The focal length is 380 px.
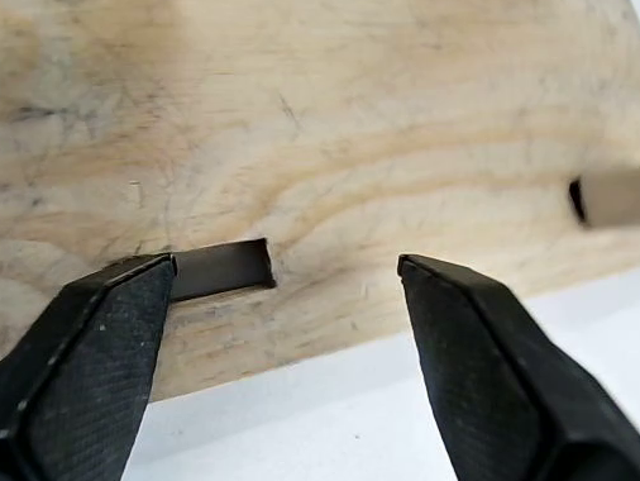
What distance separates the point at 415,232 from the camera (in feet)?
0.376

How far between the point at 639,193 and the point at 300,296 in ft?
0.328

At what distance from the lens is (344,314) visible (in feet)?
0.350

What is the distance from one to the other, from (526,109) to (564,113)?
1.6 centimetres

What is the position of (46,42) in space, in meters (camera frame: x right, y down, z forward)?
(-0.069, -0.050, 0.092)

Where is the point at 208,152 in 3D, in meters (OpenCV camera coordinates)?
(-0.030, -0.023, 0.099)

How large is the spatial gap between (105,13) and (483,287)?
111 mm

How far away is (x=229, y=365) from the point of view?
0.098m

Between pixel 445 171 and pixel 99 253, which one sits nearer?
pixel 99 253

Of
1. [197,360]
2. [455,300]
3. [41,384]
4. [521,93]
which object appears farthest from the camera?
[521,93]

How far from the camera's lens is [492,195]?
0.123 metres

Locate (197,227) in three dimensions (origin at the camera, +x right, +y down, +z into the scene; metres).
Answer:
(-0.031, -0.003, 0.096)

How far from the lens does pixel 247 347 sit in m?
0.099

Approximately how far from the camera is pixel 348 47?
11.6 centimetres

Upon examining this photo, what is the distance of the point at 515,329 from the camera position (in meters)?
0.065

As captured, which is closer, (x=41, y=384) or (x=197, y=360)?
(x=41, y=384)

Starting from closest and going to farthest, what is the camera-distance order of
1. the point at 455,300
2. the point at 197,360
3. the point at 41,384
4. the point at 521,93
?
the point at 41,384 < the point at 455,300 < the point at 197,360 < the point at 521,93

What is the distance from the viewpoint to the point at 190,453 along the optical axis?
0.338 ft

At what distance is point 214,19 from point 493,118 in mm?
90

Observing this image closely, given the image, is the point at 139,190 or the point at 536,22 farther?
the point at 536,22

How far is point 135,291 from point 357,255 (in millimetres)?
58

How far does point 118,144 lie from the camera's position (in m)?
0.094
